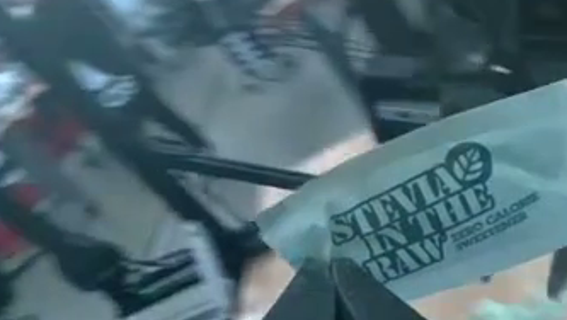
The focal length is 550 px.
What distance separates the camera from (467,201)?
108 millimetres

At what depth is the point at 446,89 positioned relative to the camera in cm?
25.6

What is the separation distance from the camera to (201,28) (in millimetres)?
3691

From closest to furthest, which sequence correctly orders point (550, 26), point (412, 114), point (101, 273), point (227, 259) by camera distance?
point (550, 26)
point (412, 114)
point (227, 259)
point (101, 273)

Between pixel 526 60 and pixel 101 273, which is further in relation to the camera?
pixel 101 273

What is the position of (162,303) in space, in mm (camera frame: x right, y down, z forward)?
(-217, 259, 967)

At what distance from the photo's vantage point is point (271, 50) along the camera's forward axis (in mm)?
3746

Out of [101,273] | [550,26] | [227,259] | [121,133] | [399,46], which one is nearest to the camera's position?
[550,26]

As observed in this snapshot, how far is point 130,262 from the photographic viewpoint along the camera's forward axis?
960 millimetres

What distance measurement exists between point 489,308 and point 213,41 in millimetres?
3399

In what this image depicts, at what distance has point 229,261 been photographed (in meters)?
0.846

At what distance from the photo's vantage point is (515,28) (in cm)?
23.7

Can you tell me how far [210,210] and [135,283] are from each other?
0.260 metres

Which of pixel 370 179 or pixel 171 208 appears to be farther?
pixel 171 208

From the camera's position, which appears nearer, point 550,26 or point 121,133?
point 550,26

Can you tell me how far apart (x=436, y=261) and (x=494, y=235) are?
1.2 cm

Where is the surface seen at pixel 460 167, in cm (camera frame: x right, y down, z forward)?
(3.4, 0.2, 10.7)

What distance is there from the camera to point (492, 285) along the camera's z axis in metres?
0.535

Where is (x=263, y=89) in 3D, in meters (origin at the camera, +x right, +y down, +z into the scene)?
(-0.148, -0.497, 3.948)

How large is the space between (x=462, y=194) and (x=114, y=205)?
412.1 centimetres

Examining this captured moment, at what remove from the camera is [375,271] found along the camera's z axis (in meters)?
0.110

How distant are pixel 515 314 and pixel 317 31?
196.2 cm

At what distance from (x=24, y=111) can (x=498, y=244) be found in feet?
14.052
